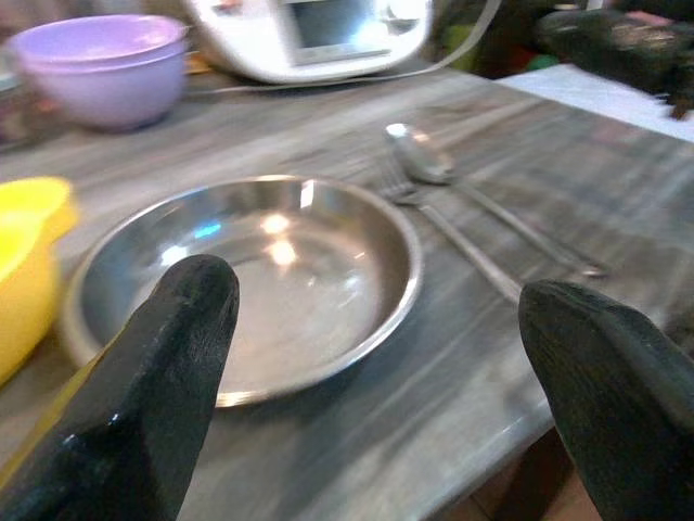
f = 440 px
What distance is the point at 166,377 from the camera at? I need it in centimeters. Return JSON.
Answer:
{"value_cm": 6.3}
Looking at this photo, what's the depth of the point at 307,21? I need it in centimeters. Return JSON.
Answer:
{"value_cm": 46.9}
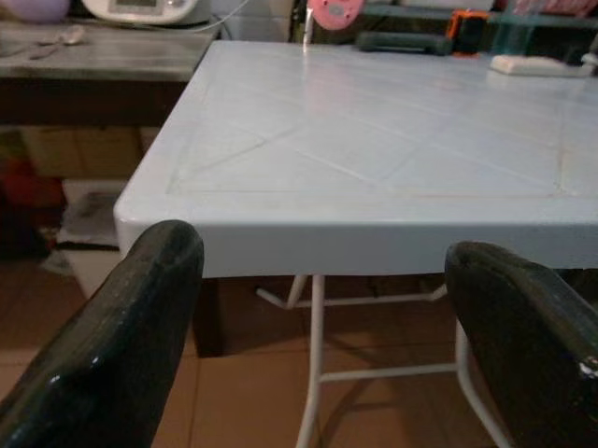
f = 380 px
What distance is the point at 543,417 from the camera at? I need it in centimeters. Return JSON.
Answer:
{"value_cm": 6.5}
Looking at this photo, what's the depth of the point at 210,418? I need it in centimeters. Return JSON.
Answer:
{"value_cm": 84.8}
